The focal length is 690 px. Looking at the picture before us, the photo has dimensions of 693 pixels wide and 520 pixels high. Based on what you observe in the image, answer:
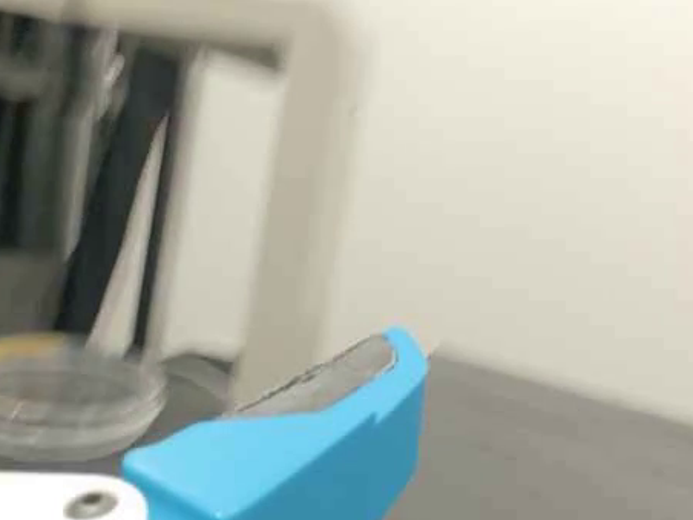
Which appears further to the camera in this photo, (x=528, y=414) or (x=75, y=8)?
(x=528, y=414)

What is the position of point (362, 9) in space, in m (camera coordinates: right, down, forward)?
(0.025, -0.400, 1.116)

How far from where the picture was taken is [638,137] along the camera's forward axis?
1007 millimetres

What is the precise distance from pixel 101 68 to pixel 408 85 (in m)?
0.820

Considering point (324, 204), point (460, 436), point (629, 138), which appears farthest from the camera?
point (629, 138)

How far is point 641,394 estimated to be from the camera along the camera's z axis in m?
1.019

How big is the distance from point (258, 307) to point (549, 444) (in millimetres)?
342

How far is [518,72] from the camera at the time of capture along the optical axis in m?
1.052

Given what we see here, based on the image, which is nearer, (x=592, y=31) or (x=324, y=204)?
(x=324, y=204)

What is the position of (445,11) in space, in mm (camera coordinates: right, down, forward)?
(151, -381, 1077)

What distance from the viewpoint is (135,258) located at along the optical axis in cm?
127.3

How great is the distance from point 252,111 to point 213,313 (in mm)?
364

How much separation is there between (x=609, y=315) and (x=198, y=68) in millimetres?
789

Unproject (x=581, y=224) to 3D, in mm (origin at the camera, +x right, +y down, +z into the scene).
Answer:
(343, -52, 1036)

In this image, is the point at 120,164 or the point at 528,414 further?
the point at 120,164

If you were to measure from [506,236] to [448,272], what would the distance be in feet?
0.339

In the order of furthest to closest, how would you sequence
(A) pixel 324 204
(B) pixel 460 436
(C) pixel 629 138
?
(C) pixel 629 138 > (B) pixel 460 436 > (A) pixel 324 204

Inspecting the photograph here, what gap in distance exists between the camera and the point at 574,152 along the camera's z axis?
1.035 meters

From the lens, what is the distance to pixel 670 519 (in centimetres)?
43.4

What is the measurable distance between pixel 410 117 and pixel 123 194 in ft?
1.753

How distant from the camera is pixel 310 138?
0.269 meters

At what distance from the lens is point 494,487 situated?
427 millimetres

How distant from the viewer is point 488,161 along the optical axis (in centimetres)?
107.2
